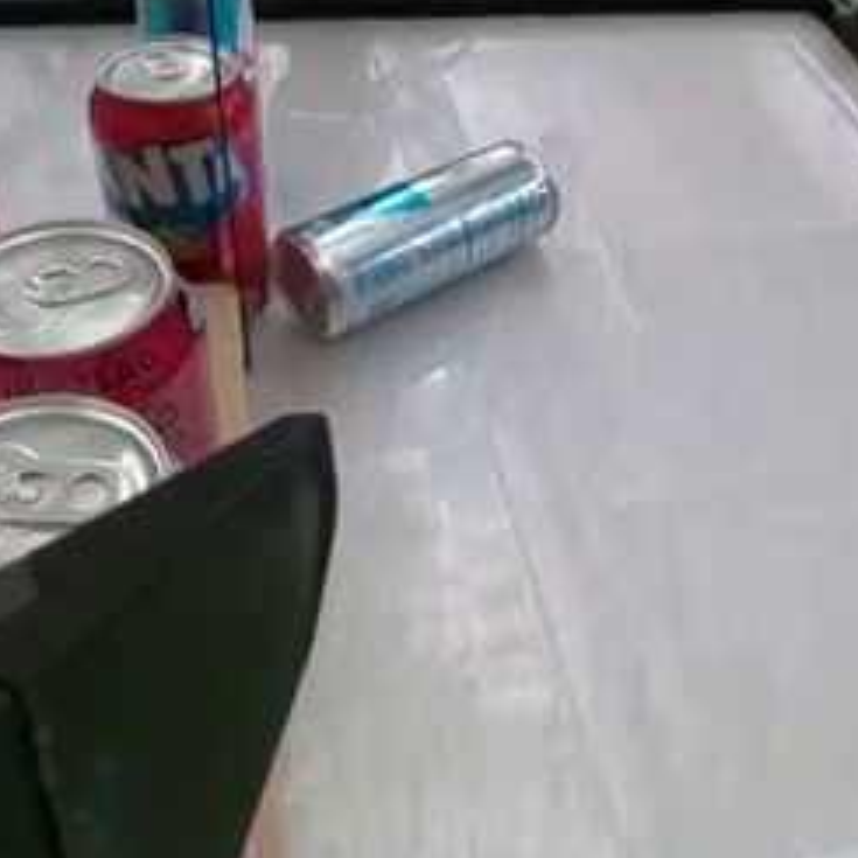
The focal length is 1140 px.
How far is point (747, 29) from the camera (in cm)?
82.6
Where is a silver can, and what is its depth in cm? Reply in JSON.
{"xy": [376, 253], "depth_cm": 49.6}
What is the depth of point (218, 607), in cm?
7.9
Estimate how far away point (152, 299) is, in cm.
27.4
